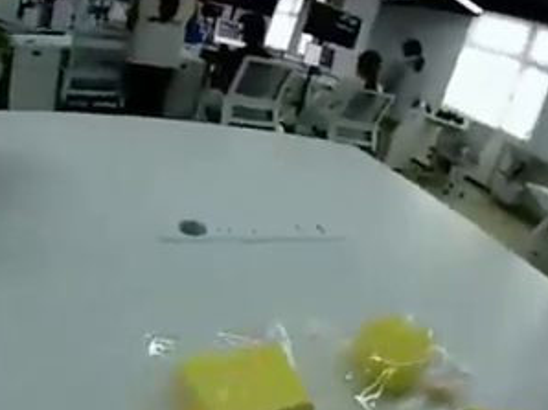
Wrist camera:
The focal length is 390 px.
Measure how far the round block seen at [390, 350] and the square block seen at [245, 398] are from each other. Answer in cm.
About 15.3 cm apart.
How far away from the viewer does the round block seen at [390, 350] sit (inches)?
Somewhere near 13.1 in.
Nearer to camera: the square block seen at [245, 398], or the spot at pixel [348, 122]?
It looks like the square block seen at [245, 398] is nearer.
